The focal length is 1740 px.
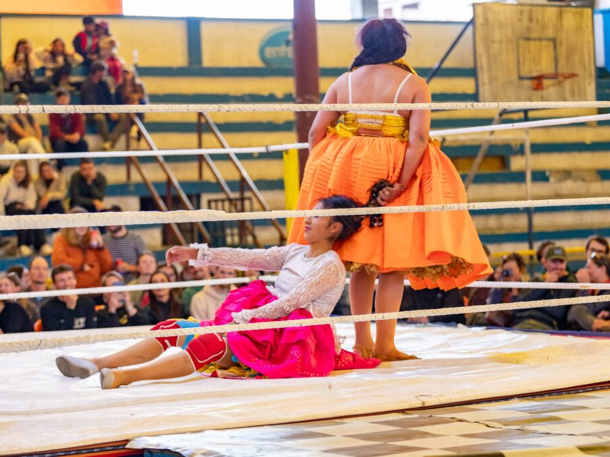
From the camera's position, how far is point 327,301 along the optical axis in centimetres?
494

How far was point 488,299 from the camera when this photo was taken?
8.53 metres

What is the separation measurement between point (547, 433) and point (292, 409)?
27.9 inches

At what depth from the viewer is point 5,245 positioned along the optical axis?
460 inches

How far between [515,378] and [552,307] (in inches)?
111

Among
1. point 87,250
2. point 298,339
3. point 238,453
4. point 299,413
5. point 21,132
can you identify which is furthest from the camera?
point 21,132

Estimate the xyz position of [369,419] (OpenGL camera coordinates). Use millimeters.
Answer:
(141, -415, -3785)

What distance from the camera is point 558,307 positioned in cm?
720

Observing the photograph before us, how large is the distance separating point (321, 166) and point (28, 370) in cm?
105

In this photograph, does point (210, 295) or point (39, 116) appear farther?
point (39, 116)

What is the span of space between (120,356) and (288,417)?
1.17 meters

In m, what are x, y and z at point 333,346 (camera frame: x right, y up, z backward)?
(0.08, -0.33, -4.83)

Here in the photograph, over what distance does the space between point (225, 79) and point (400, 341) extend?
32.7 ft

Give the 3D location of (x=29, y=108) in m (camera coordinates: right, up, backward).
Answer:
(-0.57, 0.25, -3.64)

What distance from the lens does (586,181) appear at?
53.8 ft

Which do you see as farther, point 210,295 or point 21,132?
point 21,132

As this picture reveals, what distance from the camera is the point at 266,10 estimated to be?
1679 centimetres

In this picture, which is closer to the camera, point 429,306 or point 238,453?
point 238,453

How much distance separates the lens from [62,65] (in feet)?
45.8

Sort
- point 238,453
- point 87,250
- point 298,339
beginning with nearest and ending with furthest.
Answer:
point 238,453
point 298,339
point 87,250

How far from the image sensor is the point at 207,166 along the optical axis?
1466 cm

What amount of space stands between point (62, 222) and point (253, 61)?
43.2 feet

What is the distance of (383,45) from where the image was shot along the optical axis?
5.10 meters
